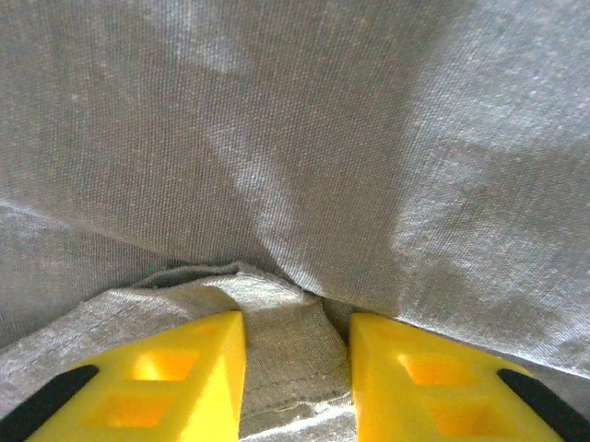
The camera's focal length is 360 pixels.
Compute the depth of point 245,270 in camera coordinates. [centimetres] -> 7.8 centimetres
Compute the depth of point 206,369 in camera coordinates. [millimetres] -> 64 millimetres
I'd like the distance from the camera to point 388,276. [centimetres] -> 7.9 centimetres
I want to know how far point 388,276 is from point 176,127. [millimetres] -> 53 millimetres
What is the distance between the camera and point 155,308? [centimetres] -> 8.7 centimetres
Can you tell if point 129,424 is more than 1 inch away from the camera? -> yes
